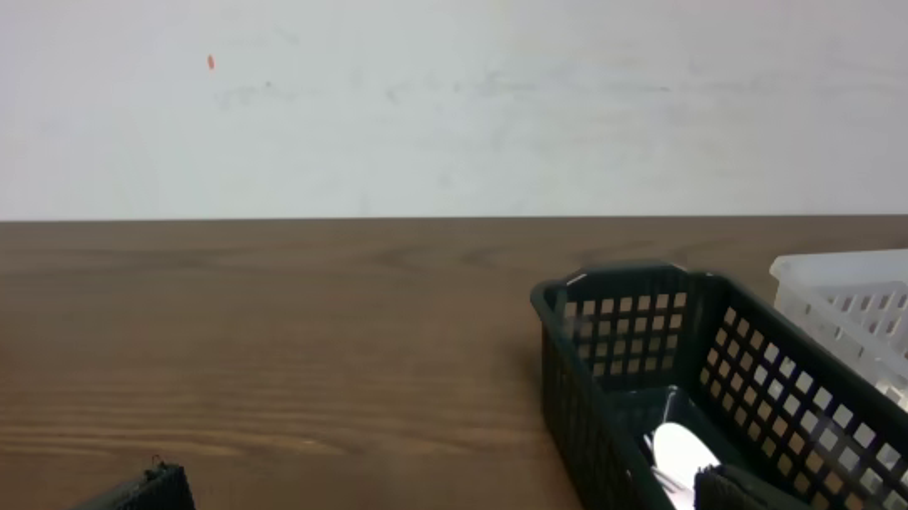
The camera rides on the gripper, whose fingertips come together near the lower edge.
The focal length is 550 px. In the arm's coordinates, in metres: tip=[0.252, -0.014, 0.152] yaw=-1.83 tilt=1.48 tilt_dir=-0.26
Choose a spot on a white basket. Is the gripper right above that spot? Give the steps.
White basket: at (877, 301)
Spot straight below the gripper: below the picture
Gap right in the picture ≈ 0.291 m
Gap up in the picture ≈ 0.240 m
Picture right, in the arm's axes = (cos(yaw), sin(yaw)) = (cos(-1.83), sin(-1.83)) = (-0.256, -0.967)
Picture up, in the arm's axes = (-sin(yaw), cos(yaw)) = (0.967, -0.256)
Move = gap right × picture right + gap up × picture up = 0.291 × (-0.256, -0.967) + 0.240 × (0.967, -0.256) = (0.158, -0.343) m
Goal = tip + move = (0.252, -0.014) + (0.158, -0.343) = (0.410, -0.357) m
Distance to move = √(0.158² + (-0.343)²) = 0.378 m
Lined up (within 0.02 m)? 0.378 ≥ 0.02, so no
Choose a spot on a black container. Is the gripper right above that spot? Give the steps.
Black container: at (669, 348)
Spot straight below the gripper: below the picture
Gap right in the picture ≈ 0.152 m
Gap up in the picture ≈ 0.221 m
Picture right, in the arm's axes = (cos(yaw), sin(yaw)) = (cos(-1.83), sin(-1.83)) = (-0.256, -0.967)
Picture up, in the arm's axes = (-sin(yaw), cos(yaw)) = (0.967, -0.256)
Move = gap right × picture right + gap up × picture up = 0.152 × (-0.256, -0.967) + 0.221 × (0.967, -0.256) = (0.175, -0.204) m
Goal = tip + move = (0.252, -0.014) + (0.175, -0.204) = (0.427, -0.218) m
Distance to move = √(0.175² + (-0.204)²) = 0.269 m
Lined up (within 0.02 m)? 0.269 ≥ 0.02, so no
